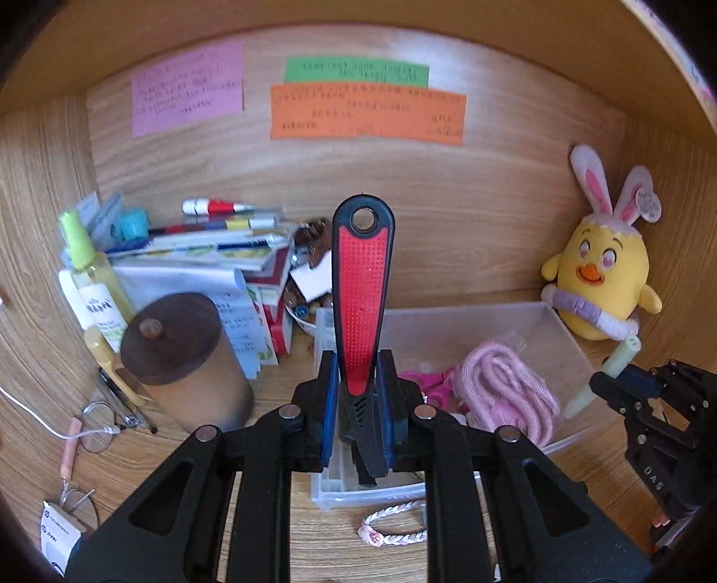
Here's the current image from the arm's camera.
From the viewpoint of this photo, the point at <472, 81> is 219 millimetres away.
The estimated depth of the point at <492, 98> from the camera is 231 millimetres.
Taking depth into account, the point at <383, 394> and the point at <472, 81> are 317 millimetres apart.
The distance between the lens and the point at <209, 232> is 220 millimetres.
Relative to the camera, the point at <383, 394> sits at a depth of 90 millimetres.
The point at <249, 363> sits 273 millimetres from the camera.
